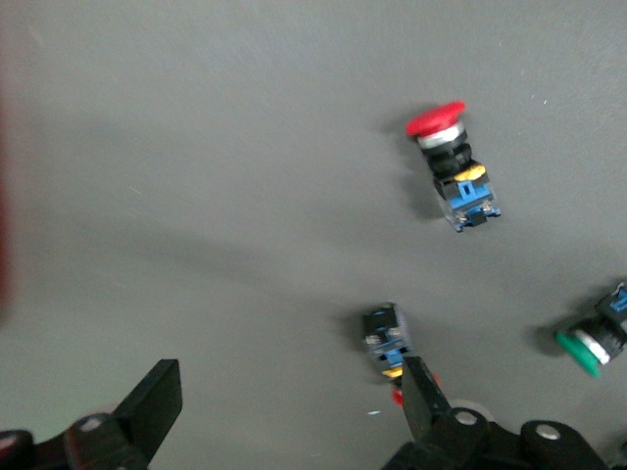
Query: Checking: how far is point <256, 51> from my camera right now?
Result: about 25.3 centimetres
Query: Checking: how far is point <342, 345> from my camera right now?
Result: about 32.9 centimetres
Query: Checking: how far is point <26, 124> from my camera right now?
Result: about 28.0 centimetres
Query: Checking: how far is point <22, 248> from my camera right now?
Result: about 31.6 centimetres
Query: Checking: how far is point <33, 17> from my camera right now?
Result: about 25.4 centimetres
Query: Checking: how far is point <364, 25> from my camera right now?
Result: about 24.3 centimetres
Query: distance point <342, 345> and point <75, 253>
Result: about 23.8 centimetres
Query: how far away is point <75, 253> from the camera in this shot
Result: about 31.5 centimetres
